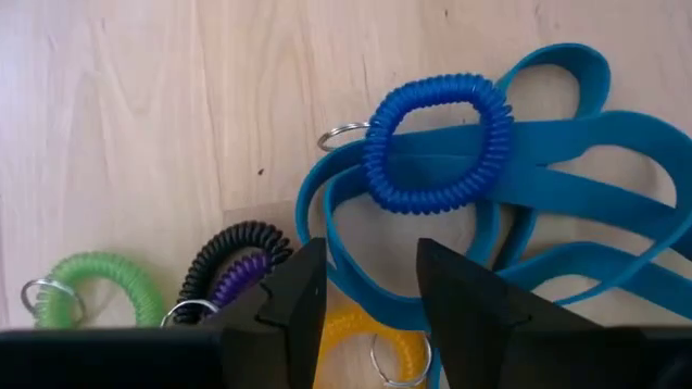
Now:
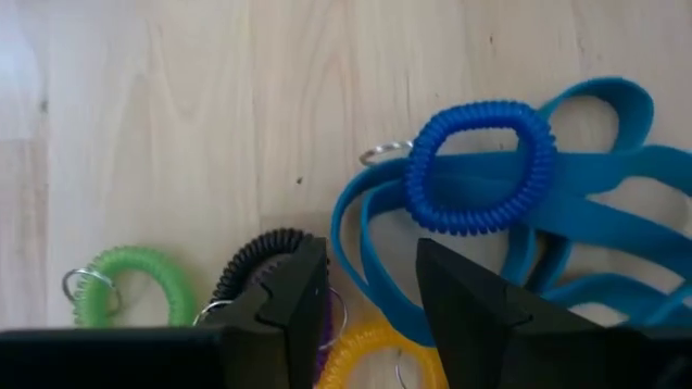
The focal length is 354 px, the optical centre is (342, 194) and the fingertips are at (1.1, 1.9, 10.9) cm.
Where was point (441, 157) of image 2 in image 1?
[398, 135]
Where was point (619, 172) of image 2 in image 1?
[580, 138]
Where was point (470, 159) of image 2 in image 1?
[429, 136]
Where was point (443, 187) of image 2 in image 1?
[402, 166]
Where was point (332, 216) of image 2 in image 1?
[296, 206]
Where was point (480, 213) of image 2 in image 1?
[441, 191]
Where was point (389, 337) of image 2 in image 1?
[362, 323]
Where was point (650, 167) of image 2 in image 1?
[611, 131]
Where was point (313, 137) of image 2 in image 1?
[271, 127]
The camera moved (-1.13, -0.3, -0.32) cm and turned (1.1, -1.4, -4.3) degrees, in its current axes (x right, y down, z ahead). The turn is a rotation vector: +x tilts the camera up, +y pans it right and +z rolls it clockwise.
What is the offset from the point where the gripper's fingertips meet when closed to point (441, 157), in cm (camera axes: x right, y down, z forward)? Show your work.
In image 1: (398, 135)
Lens distortion: small
With the camera's turn undone = (398, 135) rotated by (-1.1, 1.4, 4.3) degrees = (411, 146)
Parallax in x = 411 − 441 = -30 px
Pixels from centre = 411 − 342 = 69 px
Depth = (focal length × move right − pixels from centre × move ahead) ÷ parallax = (354 × (-1.13) − 69 × (-0.32)) ÷ (-30) = (-400.02 − (-22.08)) ÷ (-30) = -377.94 ÷ (-30) = 12.6 cm
Right of the camera = (x − centre x) × depth ÷ focal length = (441 − 342) × 12.6 ÷ 354 = 3.5 cm
Down from the camera = (y − centre y) × depth ÷ focal length = (157 − 194) × 12.6 ÷ 354 = -1.3 cm
From the fingertips = (right, down, depth) − fingertips = (3.5, -1.3, 12.6) − (1.1, 1.9, 10.9) = (2.4, -3.2, 1.7) cm
Between the fingers? no
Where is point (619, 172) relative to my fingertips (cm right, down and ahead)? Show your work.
In image 1: (580, 138)
Lens distortion: small
With the camera's turn undone = (580, 138) rotated by (-1.1, 1.4, 4.3) degrees = (596, 163)
Parallax in x = 596 − 619 = -23 px
Pixels from centre = 596 − 342 = 254 px
Depth = (focal length × move right − pixels from centre × move ahead) ÷ parallax = (354 × (-1.13) − 254 × (-0.32)) ÷ (-23) = (-400.02 − (-81.28)) ÷ (-23) = -318.74 ÷ (-23) = 13.9 cm
Right of the camera = (x − centre x) × depth ÷ focal length = (619 − 342) × 13.9 ÷ 354 = 10.9 cm
Down from the camera = (y − centre y) × depth ÷ focal length = (172 − 194) × 13.9 ÷ 354 = -0.9 cm
From the fingertips = (right, down, depth) − fingertips = (10.9, -0.9, 13.9) − (1.1, 1.9, 10.9) = (9.8, -2.8, 3.0) cm
Between the fingers? no
